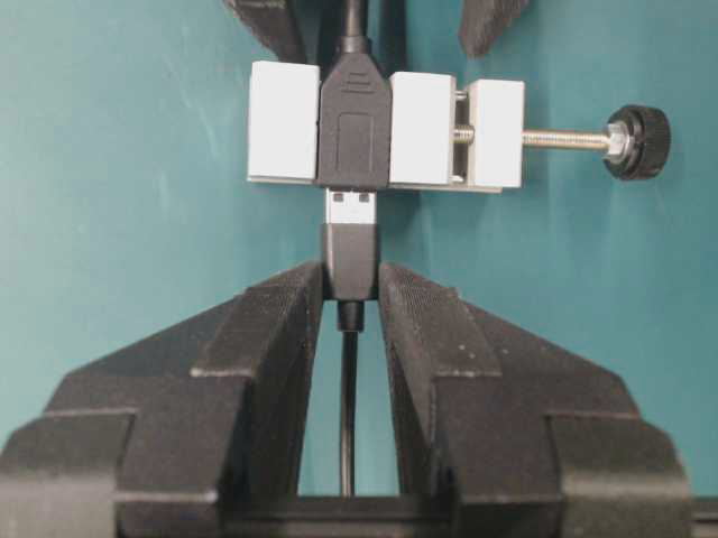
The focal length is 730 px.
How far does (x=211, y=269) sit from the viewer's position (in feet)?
0.610

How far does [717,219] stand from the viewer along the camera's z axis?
20.6 centimetres

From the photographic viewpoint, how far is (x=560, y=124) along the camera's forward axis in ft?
0.645

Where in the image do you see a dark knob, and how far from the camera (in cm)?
(638,141), 17.8 cm

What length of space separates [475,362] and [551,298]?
0.115 metres

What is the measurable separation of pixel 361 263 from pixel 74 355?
0.252 feet

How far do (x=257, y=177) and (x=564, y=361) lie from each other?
0.322 ft

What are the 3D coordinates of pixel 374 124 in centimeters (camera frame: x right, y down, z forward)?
(0.4, -3.6, 17.1)

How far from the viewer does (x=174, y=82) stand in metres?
0.180

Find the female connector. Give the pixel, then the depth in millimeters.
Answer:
[356, 124], 170 millimeters

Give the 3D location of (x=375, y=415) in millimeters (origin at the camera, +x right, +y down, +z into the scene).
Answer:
(5, 37, 196)

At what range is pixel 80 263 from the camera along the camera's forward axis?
181 millimetres

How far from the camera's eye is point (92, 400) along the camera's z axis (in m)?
0.081

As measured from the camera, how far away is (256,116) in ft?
0.552

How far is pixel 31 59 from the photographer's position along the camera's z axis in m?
0.175

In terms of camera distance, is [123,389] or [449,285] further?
[449,285]

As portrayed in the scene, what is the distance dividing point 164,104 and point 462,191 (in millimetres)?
77
